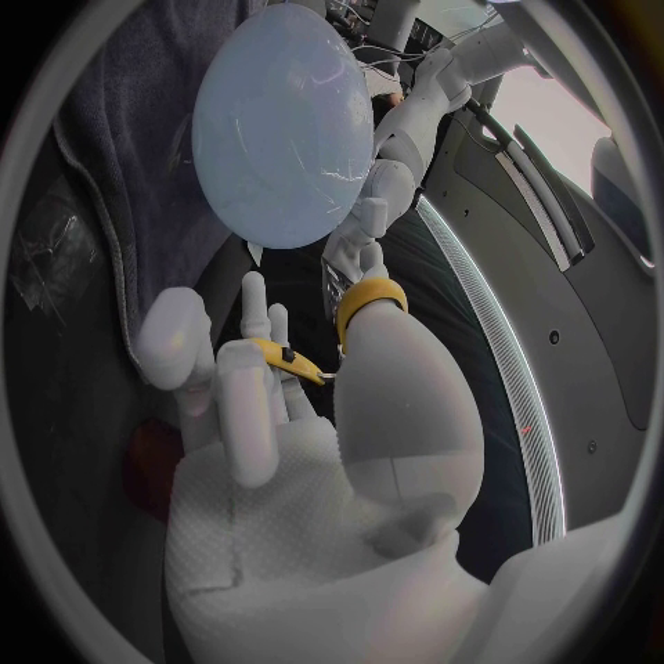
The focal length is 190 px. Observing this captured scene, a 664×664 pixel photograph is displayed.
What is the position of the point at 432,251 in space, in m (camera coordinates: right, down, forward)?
(1.076, -0.659, 1.663)

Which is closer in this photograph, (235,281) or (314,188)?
(314,188)

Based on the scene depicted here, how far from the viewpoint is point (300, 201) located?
127 millimetres

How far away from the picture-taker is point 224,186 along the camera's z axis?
0.360 feet

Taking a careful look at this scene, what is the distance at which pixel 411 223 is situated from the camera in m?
1.865

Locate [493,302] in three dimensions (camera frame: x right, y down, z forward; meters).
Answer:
(1.366, -0.193, 1.167)

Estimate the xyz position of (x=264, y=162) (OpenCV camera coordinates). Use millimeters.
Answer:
(-40, -88, 99)

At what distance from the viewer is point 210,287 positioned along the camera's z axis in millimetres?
252

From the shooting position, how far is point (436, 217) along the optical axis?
74.10 inches

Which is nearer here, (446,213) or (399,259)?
(399,259)

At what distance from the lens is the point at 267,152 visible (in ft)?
0.310

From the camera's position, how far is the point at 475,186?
131.9 centimetres

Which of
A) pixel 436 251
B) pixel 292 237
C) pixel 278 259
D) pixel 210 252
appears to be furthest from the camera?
pixel 436 251

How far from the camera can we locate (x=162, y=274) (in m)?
0.141

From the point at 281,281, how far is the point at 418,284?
3.159 ft

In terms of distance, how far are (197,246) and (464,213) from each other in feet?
7.440

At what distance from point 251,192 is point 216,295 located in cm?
21.3

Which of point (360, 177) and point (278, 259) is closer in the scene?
point (360, 177)

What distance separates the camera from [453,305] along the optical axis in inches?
50.72

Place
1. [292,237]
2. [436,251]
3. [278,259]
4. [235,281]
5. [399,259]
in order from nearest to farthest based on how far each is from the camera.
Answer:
[292,237], [235,281], [278,259], [399,259], [436,251]

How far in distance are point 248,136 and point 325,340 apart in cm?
70.2

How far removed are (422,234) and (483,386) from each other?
1433mm

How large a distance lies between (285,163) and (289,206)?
3.0cm
